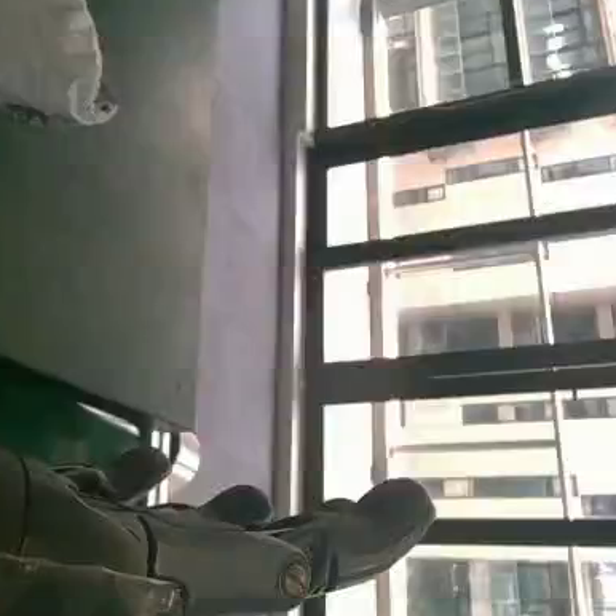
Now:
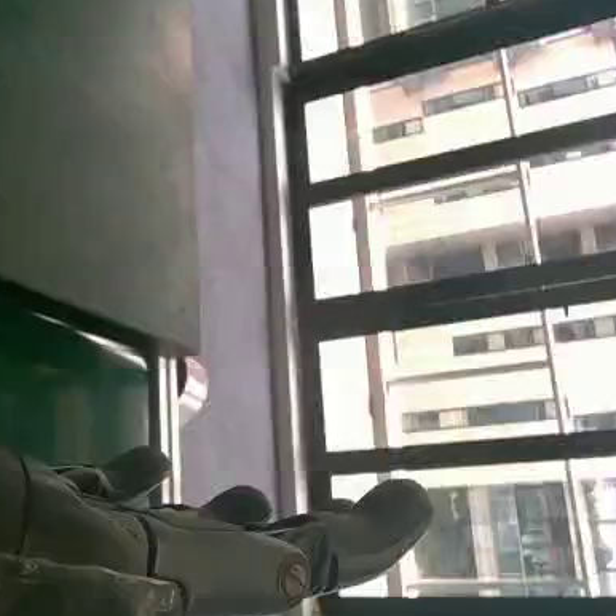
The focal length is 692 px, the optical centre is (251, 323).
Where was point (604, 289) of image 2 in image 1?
[615, 376]
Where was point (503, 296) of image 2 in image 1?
[512, 373]
